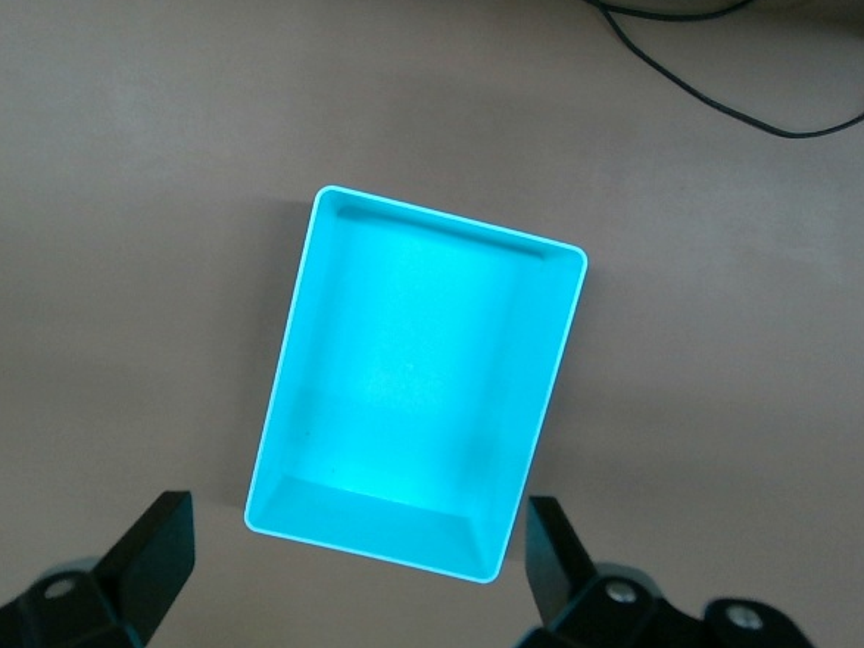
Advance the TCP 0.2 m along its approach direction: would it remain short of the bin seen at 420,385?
yes
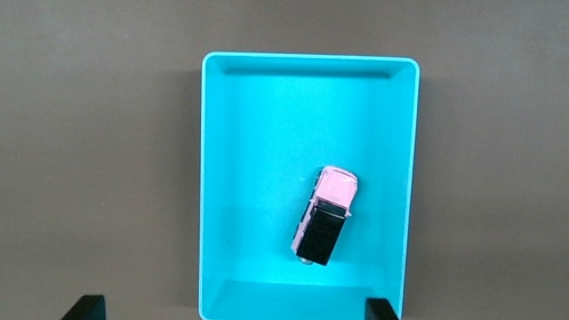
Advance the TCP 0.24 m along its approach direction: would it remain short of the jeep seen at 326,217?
yes
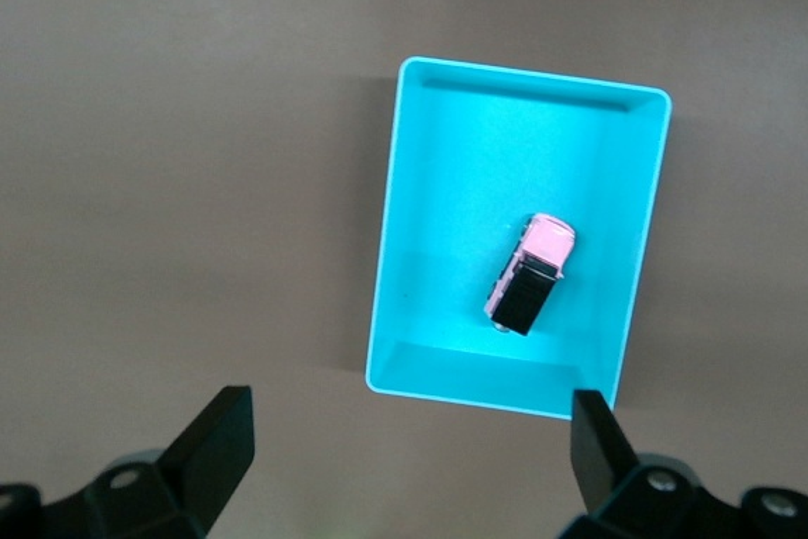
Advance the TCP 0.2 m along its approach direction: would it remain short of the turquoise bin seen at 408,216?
yes
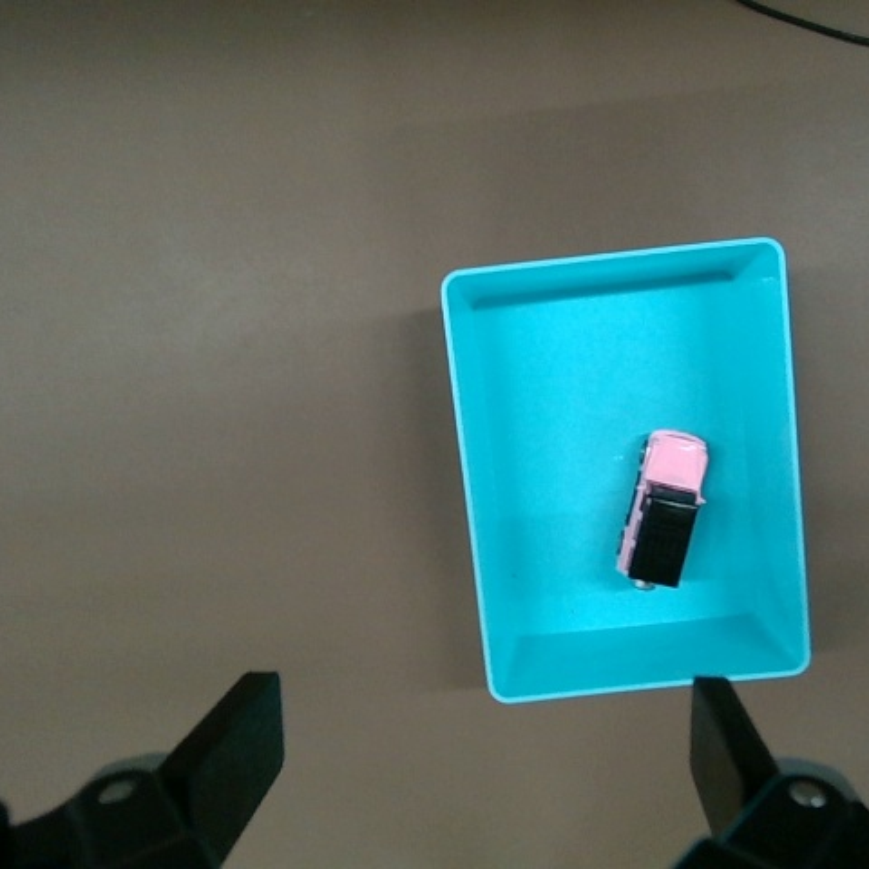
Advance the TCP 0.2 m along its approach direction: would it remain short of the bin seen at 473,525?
yes
